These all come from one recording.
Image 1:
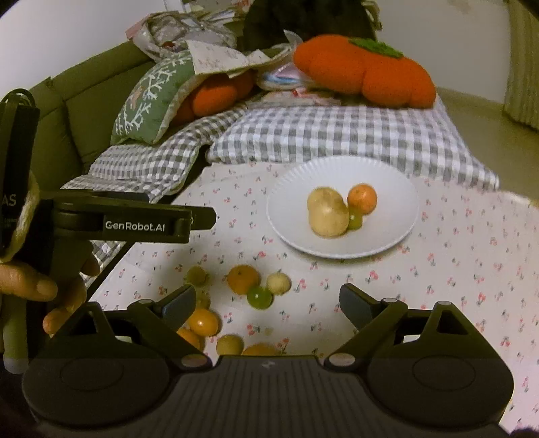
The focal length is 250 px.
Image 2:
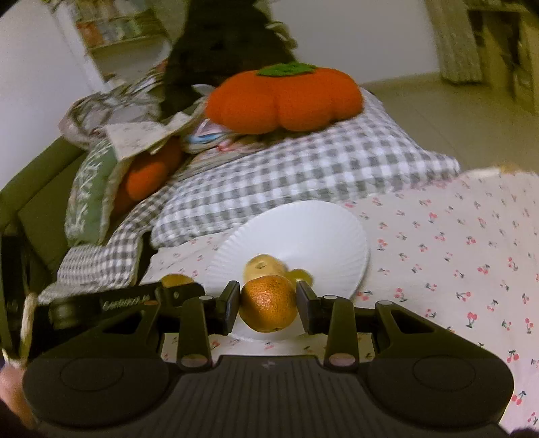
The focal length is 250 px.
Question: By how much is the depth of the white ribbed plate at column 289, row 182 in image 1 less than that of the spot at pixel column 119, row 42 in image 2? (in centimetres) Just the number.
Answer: 75.9

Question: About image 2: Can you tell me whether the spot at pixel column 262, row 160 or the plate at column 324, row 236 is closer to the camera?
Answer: plate at column 324, row 236

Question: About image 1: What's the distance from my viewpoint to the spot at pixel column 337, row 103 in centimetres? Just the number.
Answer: 49.2

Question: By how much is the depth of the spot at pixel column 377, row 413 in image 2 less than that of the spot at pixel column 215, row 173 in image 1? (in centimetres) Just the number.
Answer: 48.3

